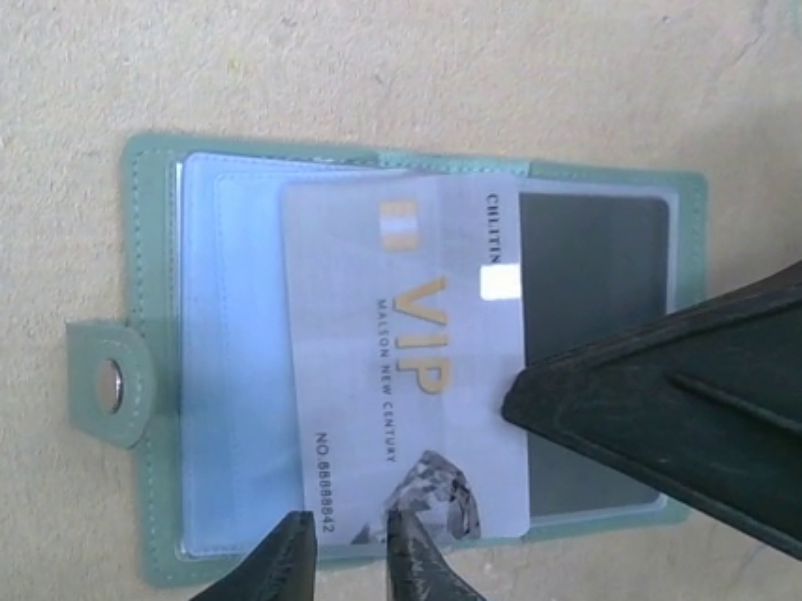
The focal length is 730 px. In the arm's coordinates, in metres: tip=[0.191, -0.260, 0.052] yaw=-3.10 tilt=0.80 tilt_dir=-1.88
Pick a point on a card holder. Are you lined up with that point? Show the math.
Card holder: at (124, 361)
Where the gripper would land, going straight down: (311, 494)
Gap right in the picture ≈ -0.042 m
Gap up in the picture ≈ 0.034 m
Picture right, in the arm's axes = (cos(yaw), sin(yaw)) = (cos(-3.10), sin(-3.10)) = (-0.999, -0.042)
Picture up, in the arm's axes = (-sin(yaw), cos(yaw)) = (0.042, -0.999)
Move = gap right × picture right + gap up × picture up = -0.042 × (-0.999, -0.042) + 0.034 × (0.042, -0.999) = (0.043, -0.032) m
Goal = tip + move = (0.191, -0.260) + (0.043, -0.032) = (0.234, -0.292) m
Distance to move = √(0.043² + (-0.032)²) = 0.054 m
Lined up (within 0.02 m)? 0.054 ≥ 0.02, so no
